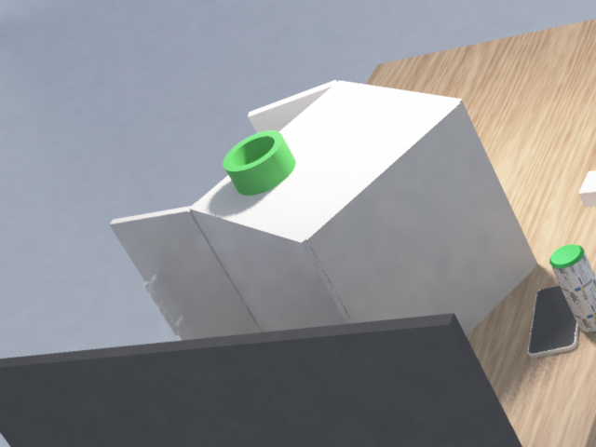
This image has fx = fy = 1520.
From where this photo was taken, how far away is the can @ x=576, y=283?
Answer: 2.20 m
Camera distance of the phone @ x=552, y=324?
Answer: 2.30 m
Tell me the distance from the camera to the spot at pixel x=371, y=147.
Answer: 2.31 m
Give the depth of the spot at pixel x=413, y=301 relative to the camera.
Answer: 2.31 m
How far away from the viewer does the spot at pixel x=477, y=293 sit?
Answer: 2.38 m
